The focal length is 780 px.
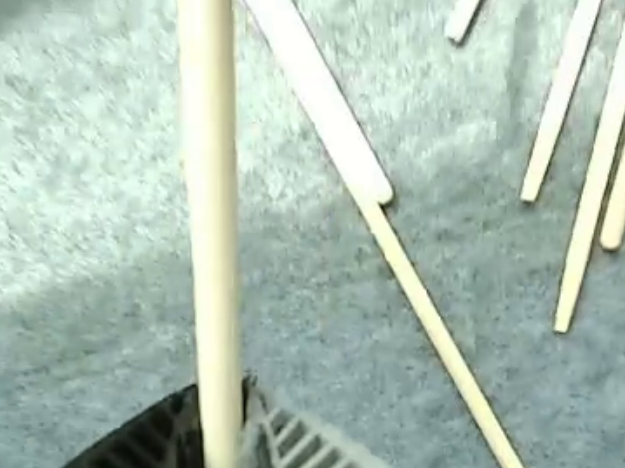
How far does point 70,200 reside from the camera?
0.25 m

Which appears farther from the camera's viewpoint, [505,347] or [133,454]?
[505,347]

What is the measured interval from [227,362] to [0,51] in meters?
0.17

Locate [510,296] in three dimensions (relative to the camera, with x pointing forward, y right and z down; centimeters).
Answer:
(23.2, 5.7, 1.8)

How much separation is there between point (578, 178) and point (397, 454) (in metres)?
0.10

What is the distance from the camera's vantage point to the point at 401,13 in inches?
8.93

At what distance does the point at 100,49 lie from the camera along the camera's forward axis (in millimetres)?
239

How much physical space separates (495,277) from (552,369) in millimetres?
32

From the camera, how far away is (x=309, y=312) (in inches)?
9.44

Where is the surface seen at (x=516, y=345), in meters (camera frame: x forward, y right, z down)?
(0.233, 0.059, 0.033)

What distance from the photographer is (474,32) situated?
8.87 inches

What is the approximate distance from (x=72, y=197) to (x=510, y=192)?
5.23 inches

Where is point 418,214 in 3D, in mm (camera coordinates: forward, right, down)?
(233, 31, -5)

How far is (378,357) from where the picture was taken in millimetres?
238

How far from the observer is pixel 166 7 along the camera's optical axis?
23.5 centimetres

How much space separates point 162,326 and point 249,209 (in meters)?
0.05

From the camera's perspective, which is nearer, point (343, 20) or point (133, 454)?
point (133, 454)

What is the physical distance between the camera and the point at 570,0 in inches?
8.72

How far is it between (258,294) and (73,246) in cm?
6.2

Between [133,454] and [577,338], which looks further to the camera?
[577,338]

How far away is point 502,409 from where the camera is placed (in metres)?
0.23
